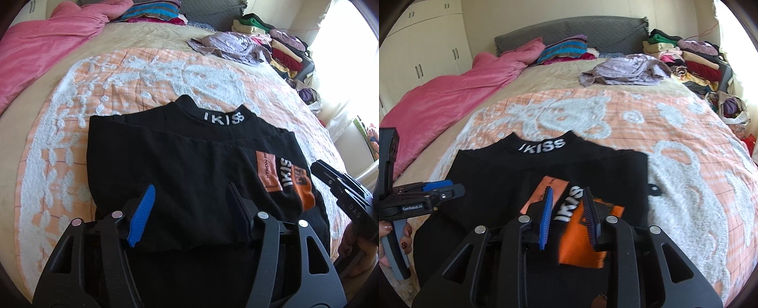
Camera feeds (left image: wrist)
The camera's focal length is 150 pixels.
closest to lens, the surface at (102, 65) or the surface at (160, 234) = the surface at (160, 234)
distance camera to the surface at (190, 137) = 21 centimetres
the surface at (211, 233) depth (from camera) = 13 centimetres
